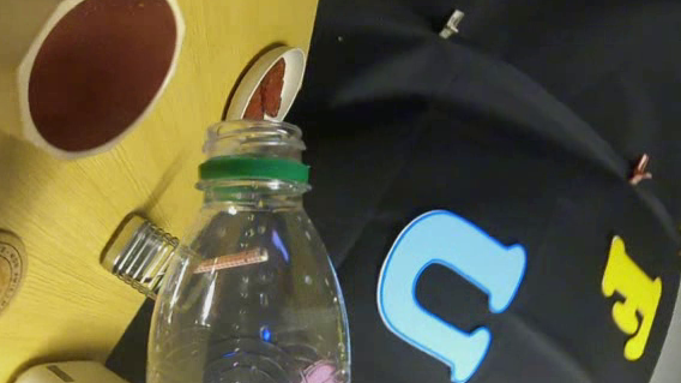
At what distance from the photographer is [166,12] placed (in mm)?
107

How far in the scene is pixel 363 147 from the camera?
808 mm

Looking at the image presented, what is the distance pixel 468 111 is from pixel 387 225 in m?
0.416

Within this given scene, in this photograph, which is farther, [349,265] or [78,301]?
[349,265]

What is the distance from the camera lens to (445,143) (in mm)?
857

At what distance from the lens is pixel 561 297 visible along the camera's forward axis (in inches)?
30.99

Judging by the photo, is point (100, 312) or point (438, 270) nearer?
point (100, 312)

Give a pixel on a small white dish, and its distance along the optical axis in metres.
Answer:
(273, 82), 0.549 metres

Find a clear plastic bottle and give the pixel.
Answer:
[245,361]

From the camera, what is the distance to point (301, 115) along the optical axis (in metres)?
0.815

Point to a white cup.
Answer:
[65, 61]

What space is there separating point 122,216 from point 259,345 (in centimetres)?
35.7

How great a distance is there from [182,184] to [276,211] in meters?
0.434

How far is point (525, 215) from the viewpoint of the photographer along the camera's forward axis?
2.736 feet

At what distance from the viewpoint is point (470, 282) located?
73.8cm

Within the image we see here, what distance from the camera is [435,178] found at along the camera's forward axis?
0.813 m

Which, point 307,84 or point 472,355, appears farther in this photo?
point 307,84

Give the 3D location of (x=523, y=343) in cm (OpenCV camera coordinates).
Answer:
(41.1, 33.4, 72.2)

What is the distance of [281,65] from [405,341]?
0.566 m

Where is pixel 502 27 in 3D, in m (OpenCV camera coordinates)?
(0.425, -0.492, 0.844)
